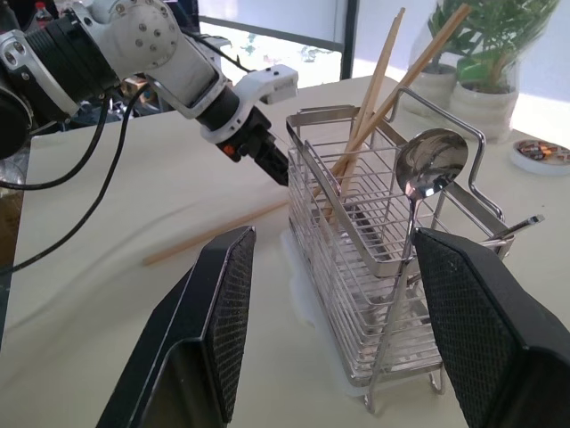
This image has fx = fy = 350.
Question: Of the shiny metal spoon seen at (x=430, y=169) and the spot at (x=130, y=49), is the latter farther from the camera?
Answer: Yes

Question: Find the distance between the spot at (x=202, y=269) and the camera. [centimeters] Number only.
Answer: 7.2

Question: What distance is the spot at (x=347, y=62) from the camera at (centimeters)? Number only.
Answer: 109.9

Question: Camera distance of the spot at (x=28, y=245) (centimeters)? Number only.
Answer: 39.9

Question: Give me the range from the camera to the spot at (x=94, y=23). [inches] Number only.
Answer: 10.3

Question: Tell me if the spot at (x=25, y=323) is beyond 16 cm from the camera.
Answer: Yes

